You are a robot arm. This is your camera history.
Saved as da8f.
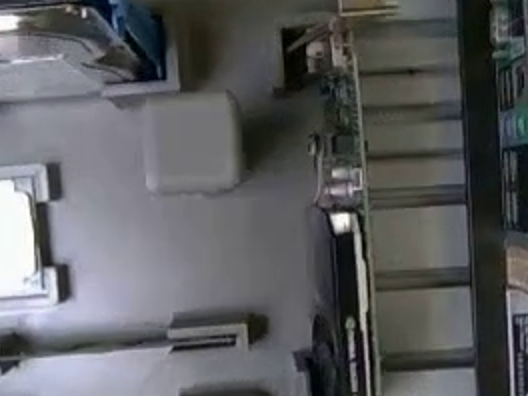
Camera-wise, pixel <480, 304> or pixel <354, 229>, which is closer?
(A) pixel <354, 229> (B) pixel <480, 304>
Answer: A
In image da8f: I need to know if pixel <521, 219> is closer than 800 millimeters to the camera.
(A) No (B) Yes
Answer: B
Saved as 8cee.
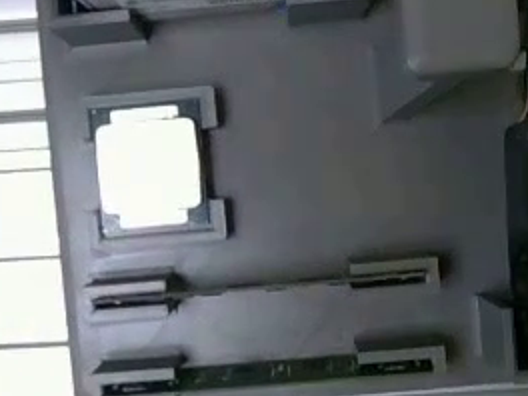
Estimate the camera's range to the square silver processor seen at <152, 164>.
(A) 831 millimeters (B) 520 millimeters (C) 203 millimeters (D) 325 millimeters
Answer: D
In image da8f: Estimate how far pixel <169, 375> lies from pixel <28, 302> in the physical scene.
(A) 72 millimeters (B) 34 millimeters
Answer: A
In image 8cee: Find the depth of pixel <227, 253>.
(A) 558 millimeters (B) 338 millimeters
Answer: B
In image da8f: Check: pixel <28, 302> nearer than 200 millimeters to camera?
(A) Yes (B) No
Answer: B
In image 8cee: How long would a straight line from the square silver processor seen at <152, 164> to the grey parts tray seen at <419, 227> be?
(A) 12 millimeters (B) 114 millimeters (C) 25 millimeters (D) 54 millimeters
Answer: B
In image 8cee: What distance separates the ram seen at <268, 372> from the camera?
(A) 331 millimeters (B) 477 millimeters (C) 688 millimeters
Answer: A
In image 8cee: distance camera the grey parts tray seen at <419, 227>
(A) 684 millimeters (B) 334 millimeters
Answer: B
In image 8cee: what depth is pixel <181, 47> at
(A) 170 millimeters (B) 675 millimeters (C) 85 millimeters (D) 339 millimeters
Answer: D
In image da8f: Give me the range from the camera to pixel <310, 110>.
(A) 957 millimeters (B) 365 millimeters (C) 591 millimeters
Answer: B
